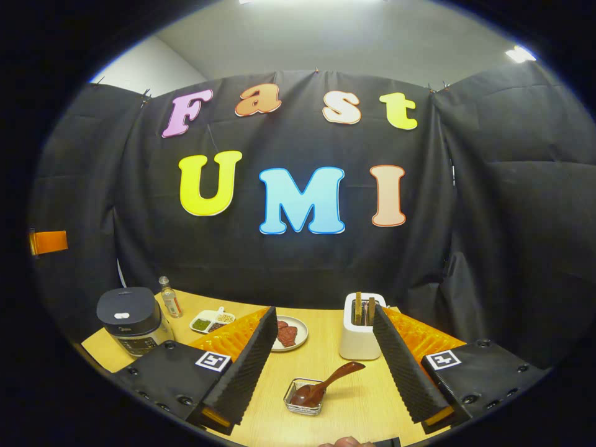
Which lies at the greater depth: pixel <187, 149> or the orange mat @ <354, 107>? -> Not in the image
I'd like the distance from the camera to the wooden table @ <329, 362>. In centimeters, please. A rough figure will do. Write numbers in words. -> Forty-two centimetres
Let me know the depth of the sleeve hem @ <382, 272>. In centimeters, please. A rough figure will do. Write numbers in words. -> Not visible
